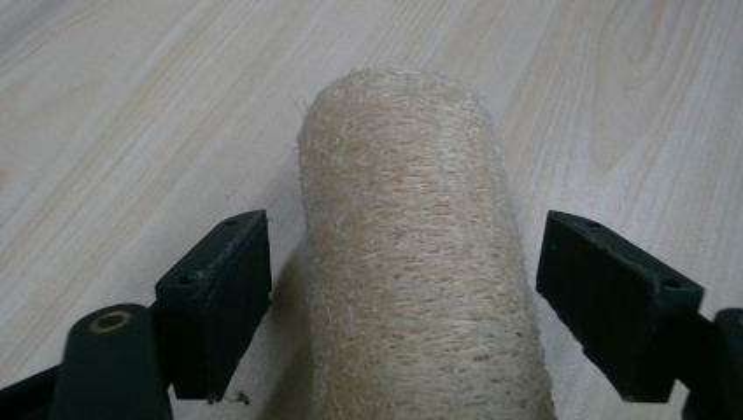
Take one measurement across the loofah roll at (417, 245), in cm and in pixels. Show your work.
Real span ≈ 4.2 cm
Opposite edges: (310, 252), (520, 240)
Span in pixels = √((520 − 310)² + (252 − 240)²) = 210 px
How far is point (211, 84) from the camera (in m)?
0.135
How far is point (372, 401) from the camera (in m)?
0.061
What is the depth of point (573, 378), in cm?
10.5
